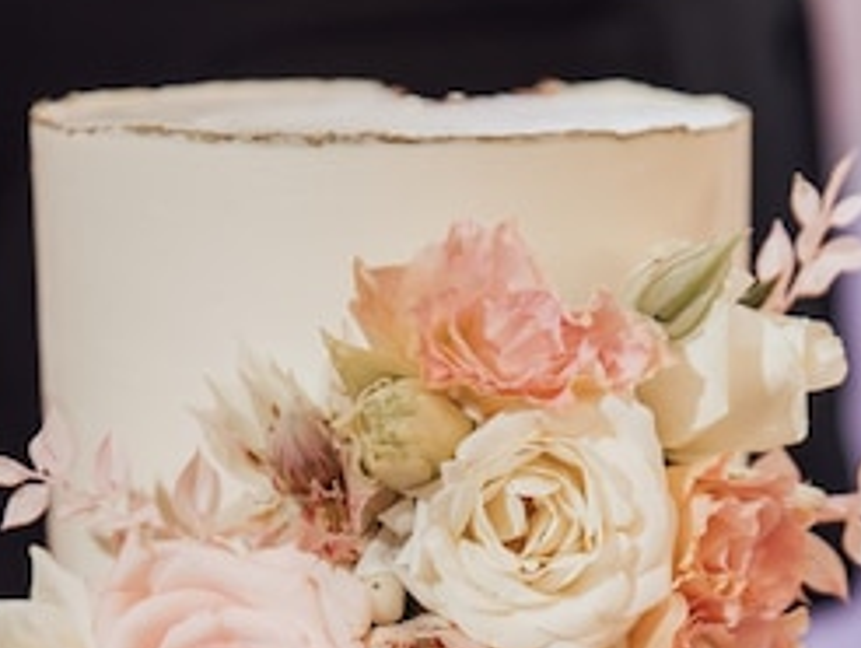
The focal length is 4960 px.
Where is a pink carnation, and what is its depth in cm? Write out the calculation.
Position in the image: (498, 324)
Opposite edges: (358, 288), (659, 366)
Size in the image = sqrt((659 - 358)^2 + (366 - 288)^2) = 311 px
Physical size ≈ 6.5 cm
Depth = focal length * physical size / size in the image = 4960 * 6.5 / 311 = 103.7 cm
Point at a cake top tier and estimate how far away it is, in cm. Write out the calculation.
Position in the image: (383, 110)
Opposite edges: (40, 110), (747, 117)
Size in the image = sqrt((747 - 40)^2 + (117 - 110)^2) = 707 px
Physical size ≈ 16.2 cm
Depth = focal length * physical size / size in the image = 4960 * 16.2 / 707 = 113.7 cm
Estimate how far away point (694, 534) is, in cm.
104.6
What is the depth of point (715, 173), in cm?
110.9
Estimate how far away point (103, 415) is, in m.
1.12
